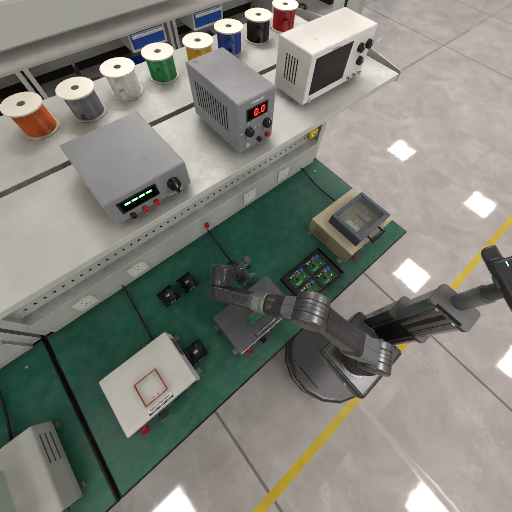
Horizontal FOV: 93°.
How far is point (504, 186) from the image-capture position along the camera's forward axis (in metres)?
2.596

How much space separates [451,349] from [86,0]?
2538 mm

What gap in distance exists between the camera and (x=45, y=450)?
33.96 inches

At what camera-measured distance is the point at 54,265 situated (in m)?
0.574

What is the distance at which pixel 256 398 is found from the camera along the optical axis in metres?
1.701

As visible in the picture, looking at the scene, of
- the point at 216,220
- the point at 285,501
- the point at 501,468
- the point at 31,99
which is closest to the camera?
the point at 31,99

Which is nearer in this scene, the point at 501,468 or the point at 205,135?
the point at 205,135

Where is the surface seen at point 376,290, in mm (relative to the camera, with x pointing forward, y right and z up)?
(2062, 1028, -294)

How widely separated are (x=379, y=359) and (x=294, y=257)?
0.614 m

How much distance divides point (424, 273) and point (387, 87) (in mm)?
2713

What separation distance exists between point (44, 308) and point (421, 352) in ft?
7.806

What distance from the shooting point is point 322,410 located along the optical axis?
5.519 feet

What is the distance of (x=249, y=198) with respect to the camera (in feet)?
4.552

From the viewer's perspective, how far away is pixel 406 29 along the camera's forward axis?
3.966 metres

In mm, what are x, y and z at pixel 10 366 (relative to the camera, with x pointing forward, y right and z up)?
(1049, -1066, -480)

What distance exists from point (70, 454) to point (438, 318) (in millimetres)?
1430

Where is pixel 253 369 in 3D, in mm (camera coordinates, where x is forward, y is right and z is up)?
(1072, -11, -503)

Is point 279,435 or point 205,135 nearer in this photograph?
point 205,135

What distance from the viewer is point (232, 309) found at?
1.091m

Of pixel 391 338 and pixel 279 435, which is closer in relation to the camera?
pixel 391 338

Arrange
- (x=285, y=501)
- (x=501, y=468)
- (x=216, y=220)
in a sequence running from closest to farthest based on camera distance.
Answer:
(x=216, y=220), (x=285, y=501), (x=501, y=468)

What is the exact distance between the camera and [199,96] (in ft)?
2.344

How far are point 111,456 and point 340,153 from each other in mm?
3044
